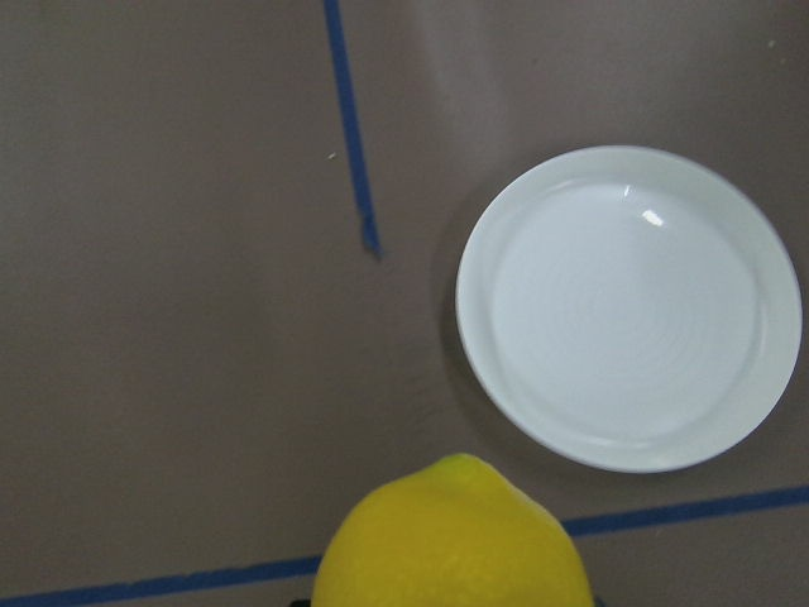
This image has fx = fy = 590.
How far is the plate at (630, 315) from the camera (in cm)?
32.1
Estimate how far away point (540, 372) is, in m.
0.33
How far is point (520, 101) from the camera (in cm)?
36.3
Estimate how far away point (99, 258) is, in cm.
35.9
